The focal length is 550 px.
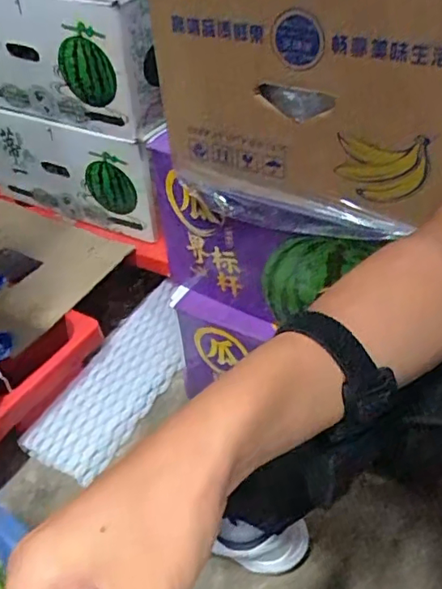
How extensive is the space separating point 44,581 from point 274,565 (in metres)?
0.599

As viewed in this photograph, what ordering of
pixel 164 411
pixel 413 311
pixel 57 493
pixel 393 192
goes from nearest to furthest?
1. pixel 413 311
2. pixel 393 192
3. pixel 57 493
4. pixel 164 411

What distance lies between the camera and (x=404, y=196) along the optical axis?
0.527m

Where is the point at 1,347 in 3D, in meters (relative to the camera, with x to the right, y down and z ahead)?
(-0.324, 0.078, 0.836)

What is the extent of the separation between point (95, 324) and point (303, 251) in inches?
17.90

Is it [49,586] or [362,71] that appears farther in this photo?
[362,71]

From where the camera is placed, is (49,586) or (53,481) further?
(53,481)

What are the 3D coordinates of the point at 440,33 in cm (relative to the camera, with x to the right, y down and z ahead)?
(17.7, -21.0, 42.4)

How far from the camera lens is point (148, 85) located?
998mm

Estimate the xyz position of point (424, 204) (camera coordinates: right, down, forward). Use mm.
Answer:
(200, -89, 523)

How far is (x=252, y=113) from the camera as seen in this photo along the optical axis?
54.9 centimetres

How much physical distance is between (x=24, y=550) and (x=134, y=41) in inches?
34.77

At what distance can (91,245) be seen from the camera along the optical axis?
1161 mm

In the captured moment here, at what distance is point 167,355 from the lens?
1073mm

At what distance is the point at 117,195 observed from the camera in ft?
3.630

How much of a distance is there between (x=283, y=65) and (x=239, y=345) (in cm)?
41.5

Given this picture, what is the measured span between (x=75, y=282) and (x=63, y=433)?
0.292m

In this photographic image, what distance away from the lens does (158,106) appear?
102.5 cm

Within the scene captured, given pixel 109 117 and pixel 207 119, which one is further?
pixel 109 117

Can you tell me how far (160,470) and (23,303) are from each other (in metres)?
0.861

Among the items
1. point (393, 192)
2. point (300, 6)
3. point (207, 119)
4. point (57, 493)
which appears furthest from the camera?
point (57, 493)

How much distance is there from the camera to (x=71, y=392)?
3.179ft

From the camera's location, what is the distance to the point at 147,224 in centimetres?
111.8
